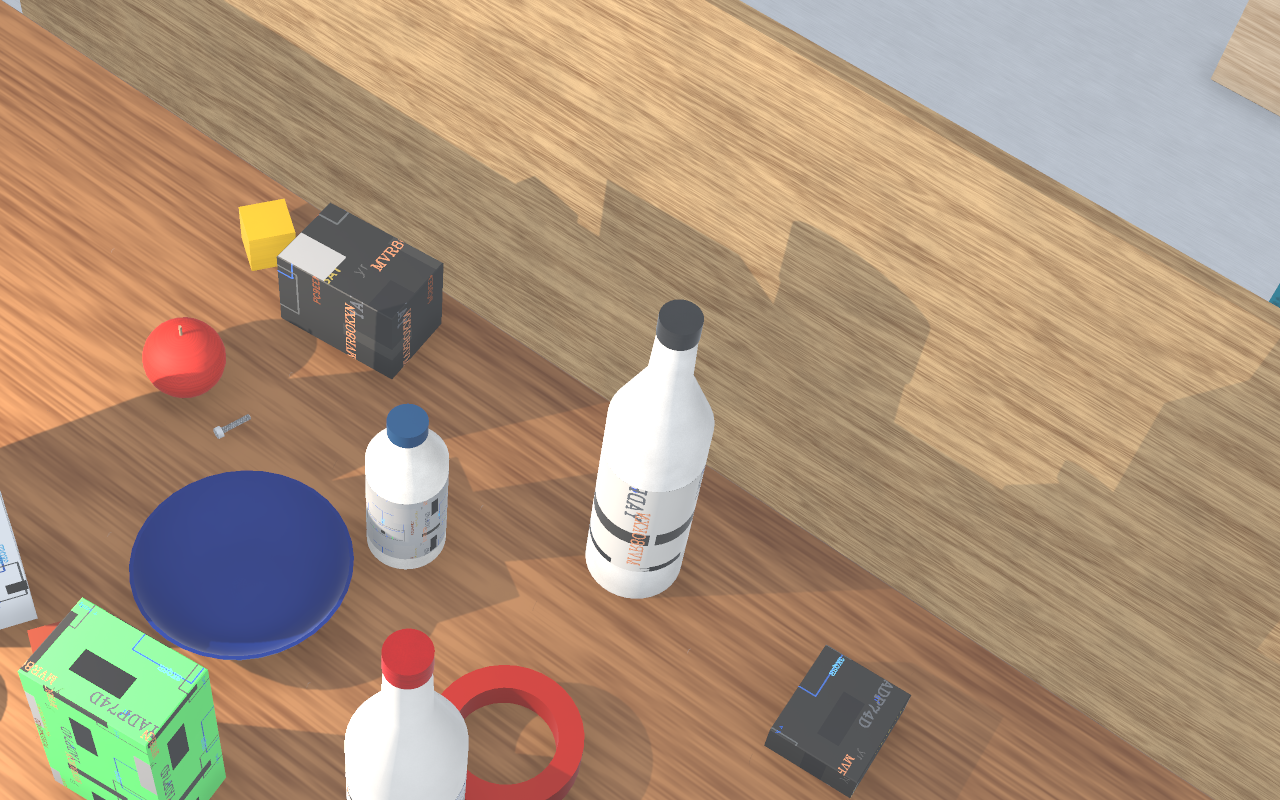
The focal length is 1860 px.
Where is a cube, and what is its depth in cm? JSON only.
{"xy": [265, 232], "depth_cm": 156.1}
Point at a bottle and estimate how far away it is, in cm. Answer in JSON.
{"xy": [652, 464], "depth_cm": 128.8}
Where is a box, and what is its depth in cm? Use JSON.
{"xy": [837, 720], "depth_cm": 136.1}
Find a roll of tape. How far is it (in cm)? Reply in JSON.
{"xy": [540, 702], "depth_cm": 135.2}
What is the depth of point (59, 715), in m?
1.189
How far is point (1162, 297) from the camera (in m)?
1.432
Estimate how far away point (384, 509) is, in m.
1.367
